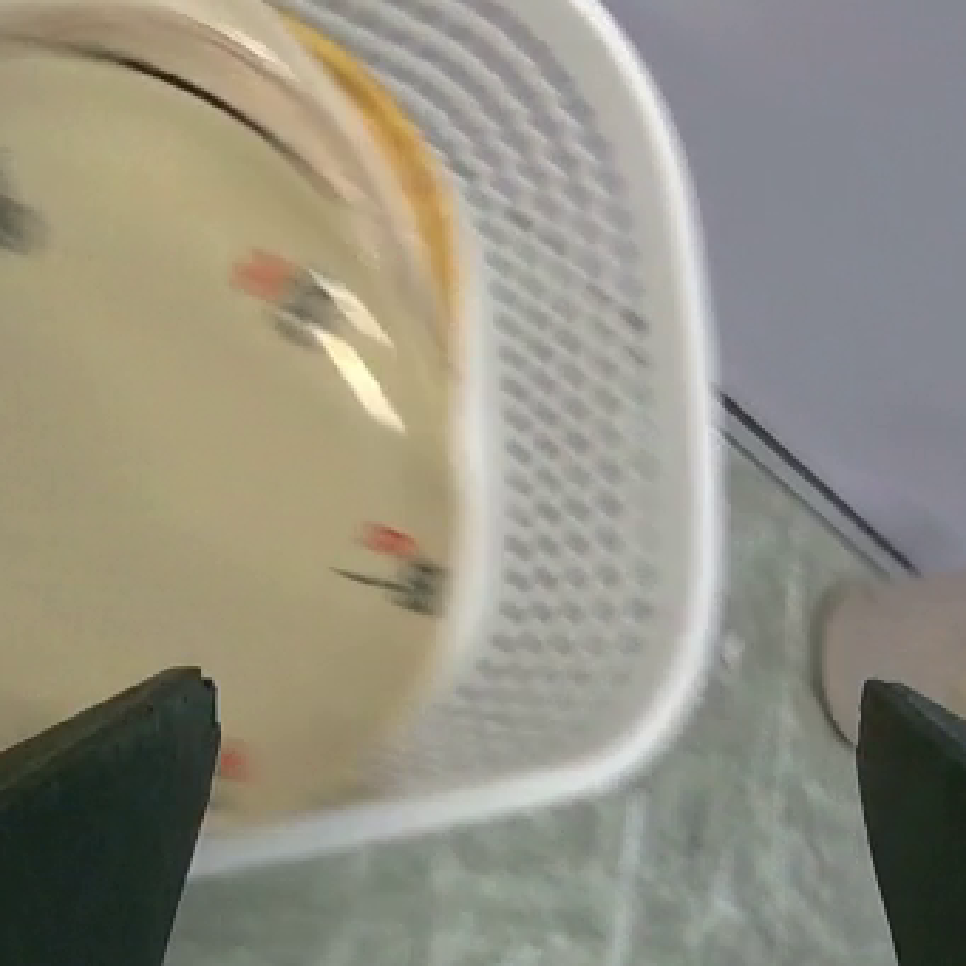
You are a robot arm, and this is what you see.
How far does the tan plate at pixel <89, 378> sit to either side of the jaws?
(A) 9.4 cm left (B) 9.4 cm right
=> (A) 9.4 cm left
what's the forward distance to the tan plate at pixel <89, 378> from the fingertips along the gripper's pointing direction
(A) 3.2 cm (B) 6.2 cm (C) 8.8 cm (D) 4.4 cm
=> (C) 8.8 cm
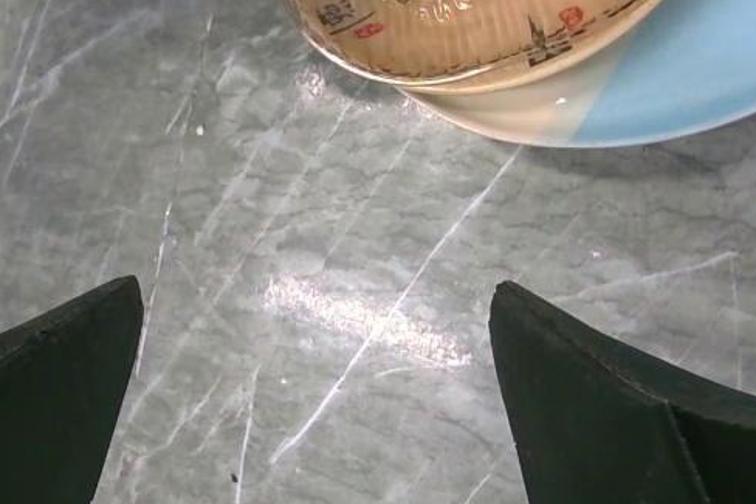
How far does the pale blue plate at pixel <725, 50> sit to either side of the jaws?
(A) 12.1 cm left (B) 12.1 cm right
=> (B) 12.1 cm right
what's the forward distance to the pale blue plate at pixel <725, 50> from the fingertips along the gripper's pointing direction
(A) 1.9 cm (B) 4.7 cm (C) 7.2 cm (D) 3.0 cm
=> (C) 7.2 cm
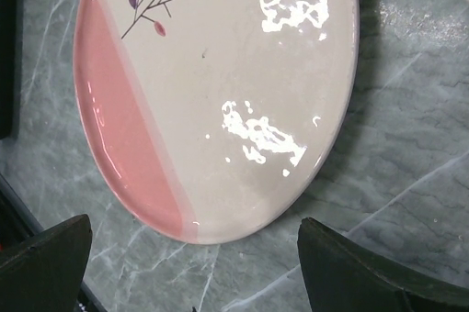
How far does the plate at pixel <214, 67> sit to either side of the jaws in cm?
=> 1.0 cm right
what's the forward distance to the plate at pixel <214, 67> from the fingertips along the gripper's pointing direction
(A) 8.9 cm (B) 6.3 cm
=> (A) 8.9 cm
